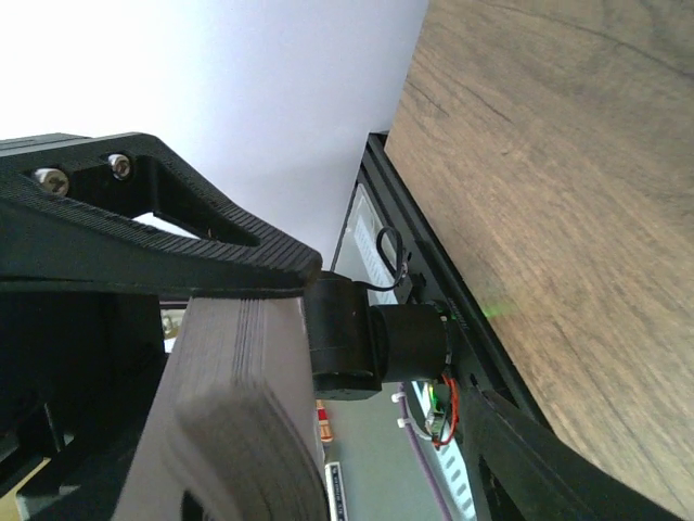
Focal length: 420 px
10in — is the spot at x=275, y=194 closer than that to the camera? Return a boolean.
False

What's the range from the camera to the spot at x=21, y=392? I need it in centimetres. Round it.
11cm

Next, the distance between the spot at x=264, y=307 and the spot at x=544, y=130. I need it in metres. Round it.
0.24m

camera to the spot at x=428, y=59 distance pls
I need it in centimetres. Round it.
40cm

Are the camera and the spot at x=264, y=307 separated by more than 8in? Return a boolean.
False

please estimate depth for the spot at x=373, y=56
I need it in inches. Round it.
19in

